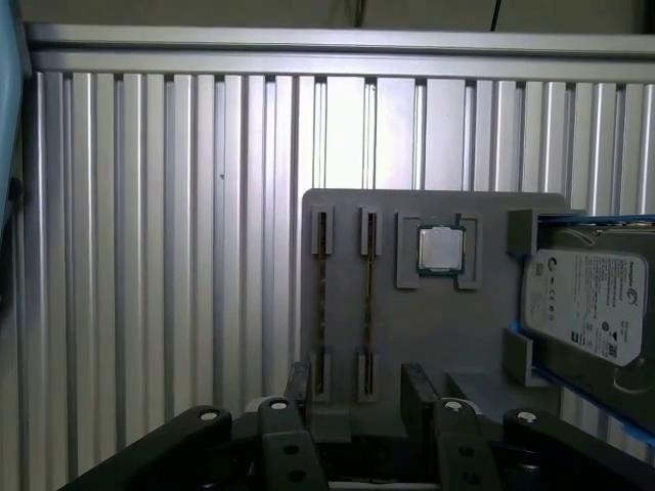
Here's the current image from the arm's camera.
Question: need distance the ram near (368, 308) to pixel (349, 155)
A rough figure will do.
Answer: Approximately 5in.

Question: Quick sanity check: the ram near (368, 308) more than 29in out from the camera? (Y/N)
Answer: N.

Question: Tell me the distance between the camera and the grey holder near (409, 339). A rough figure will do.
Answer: Approximately 12in.

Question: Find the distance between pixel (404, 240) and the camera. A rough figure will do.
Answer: Approximately 12in.

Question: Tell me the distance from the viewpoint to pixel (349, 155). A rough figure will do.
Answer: Approximately 12in.

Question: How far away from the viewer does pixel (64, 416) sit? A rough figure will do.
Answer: Approximately 13in.

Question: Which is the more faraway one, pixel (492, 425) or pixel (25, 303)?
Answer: Pixel (25, 303).

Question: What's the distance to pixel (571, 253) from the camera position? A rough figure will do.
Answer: Approximately 10in.

